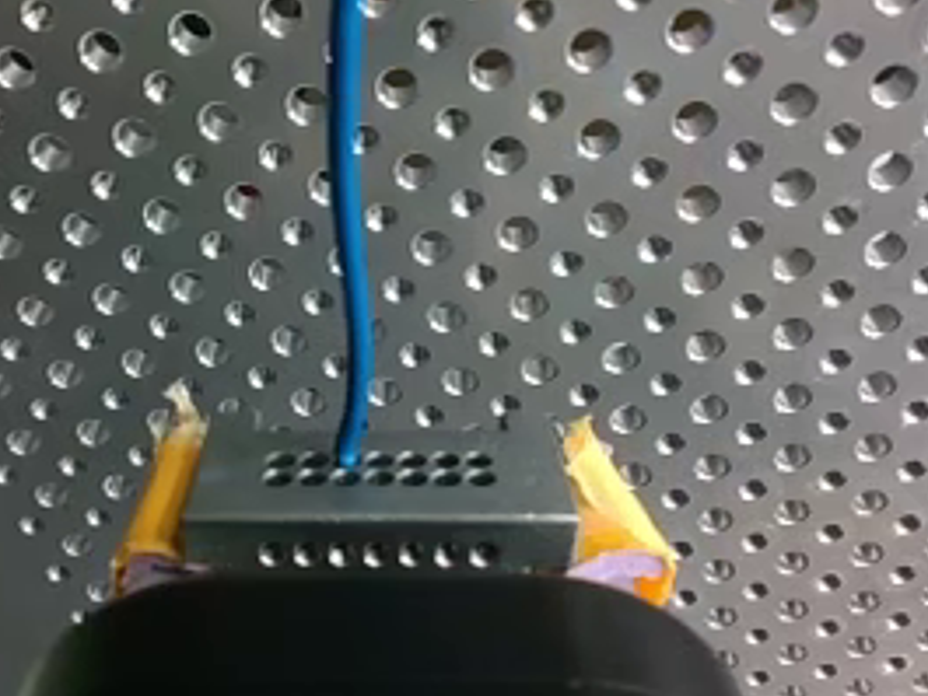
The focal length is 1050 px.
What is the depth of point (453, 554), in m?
0.11
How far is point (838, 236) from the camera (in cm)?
24.0
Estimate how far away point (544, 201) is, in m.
0.24
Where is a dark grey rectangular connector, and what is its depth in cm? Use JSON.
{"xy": [453, 501], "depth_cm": 11.2}
